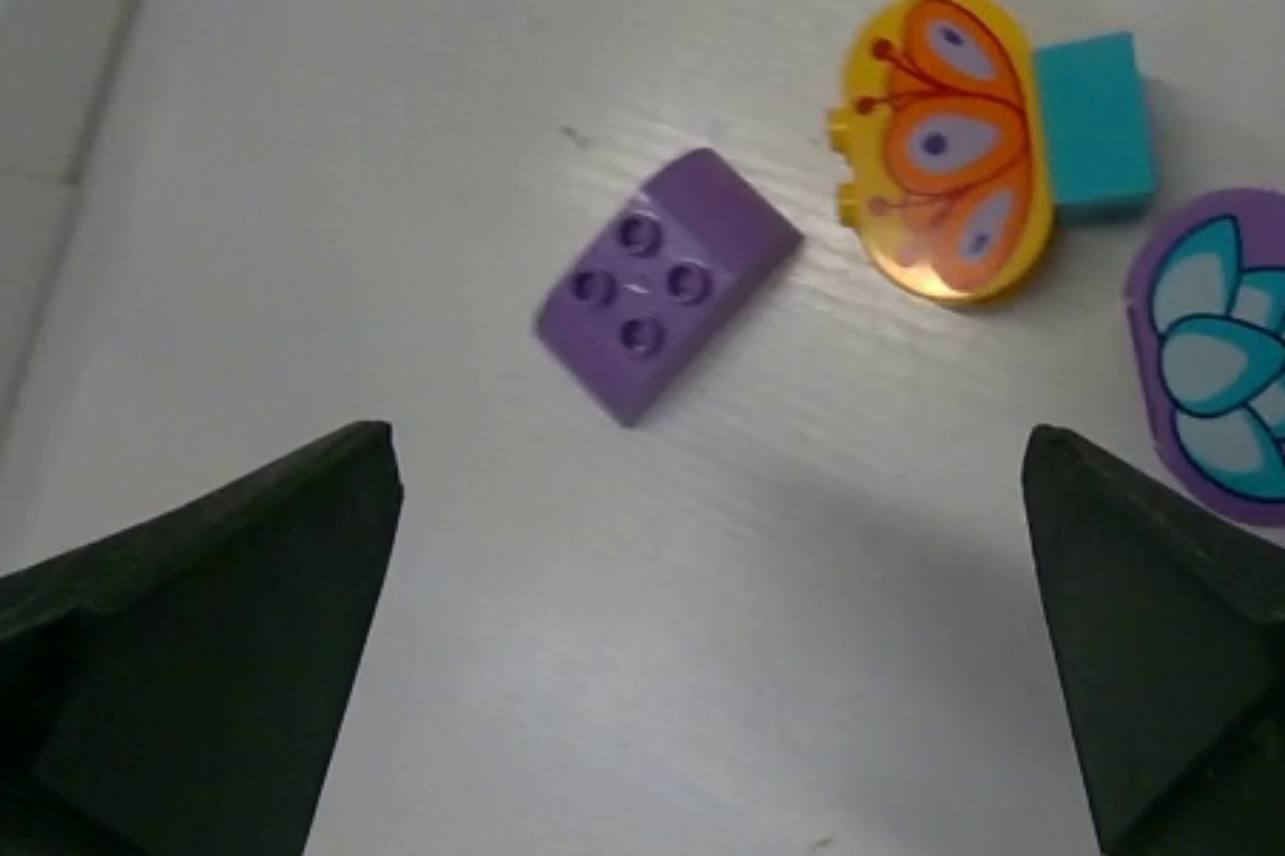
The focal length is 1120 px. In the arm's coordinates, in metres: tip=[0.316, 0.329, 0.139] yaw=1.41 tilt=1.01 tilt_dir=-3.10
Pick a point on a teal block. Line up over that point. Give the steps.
Teal block: pixel (1095, 106)
Where the gripper would land: (879, 446)
Gap right in the image ≈ 0.050 m
Gap up in the image ≈ 0.066 m
Image right, in the arm's axes = (cos(yaw), sin(yaw)) = (cos(1.41), sin(1.41)) = (0.160, 0.987)
Image up, in the arm's axes = (-sin(yaw), cos(yaw)) = (-0.987, 0.160)
Move = gap right × image right + gap up × image up = 0.050 × (0.160, 0.987) + 0.066 × (-0.987, 0.160) = (-0.057, 0.060) m
New position = tip + move = (0.316, 0.329) + (-0.057, 0.060) = (0.259, 0.389) m
Distance to move = √((-0.057)² + 0.060²) = 0.083 m
Lined up to begin with (within 0.02 m)? 0.083 ≥ 0.02, so no
